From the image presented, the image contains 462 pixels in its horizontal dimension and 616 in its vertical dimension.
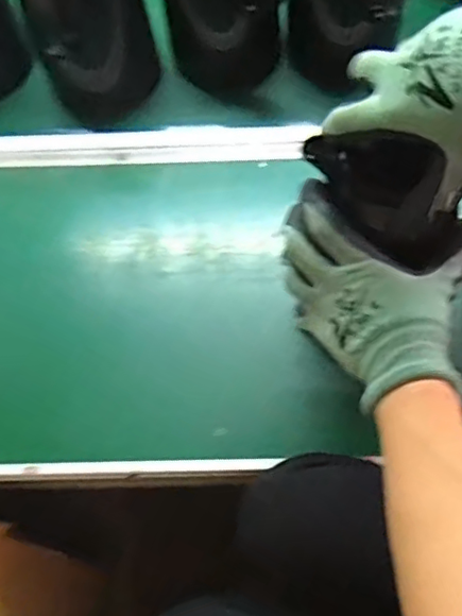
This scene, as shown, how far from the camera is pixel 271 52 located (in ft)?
2.50

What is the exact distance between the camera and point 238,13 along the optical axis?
0.75 meters

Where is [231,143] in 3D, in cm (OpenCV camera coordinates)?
(0.2, -17.3, 71.9)

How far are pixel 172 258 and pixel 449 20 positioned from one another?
38.0 centimetres

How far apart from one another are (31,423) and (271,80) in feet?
1.50

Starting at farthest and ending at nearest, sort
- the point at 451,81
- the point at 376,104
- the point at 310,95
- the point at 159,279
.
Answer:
the point at 310,95
the point at 159,279
the point at 376,104
the point at 451,81

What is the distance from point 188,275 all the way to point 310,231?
232 millimetres

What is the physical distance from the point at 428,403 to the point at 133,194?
45.5 cm

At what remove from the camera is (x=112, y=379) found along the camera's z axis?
63.9 cm

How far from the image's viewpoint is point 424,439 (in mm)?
356

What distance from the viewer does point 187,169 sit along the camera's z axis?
72.7cm

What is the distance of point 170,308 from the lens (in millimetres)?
666

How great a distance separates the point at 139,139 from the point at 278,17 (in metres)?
0.20

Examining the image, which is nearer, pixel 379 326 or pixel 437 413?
pixel 437 413

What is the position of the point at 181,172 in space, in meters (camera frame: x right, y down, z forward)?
(-0.052, -0.144, 0.728)

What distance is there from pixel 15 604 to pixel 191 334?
0.32 m

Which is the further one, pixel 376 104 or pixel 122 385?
pixel 122 385

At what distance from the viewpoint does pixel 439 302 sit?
1.444ft

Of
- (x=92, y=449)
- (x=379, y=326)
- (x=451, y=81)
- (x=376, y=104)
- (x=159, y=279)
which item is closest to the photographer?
(x=451, y=81)

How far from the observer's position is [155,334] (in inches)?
25.88

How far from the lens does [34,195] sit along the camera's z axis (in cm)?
74.1

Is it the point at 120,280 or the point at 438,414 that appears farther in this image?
the point at 120,280

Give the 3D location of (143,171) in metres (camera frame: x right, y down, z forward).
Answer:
(-0.092, -0.145, 0.729)
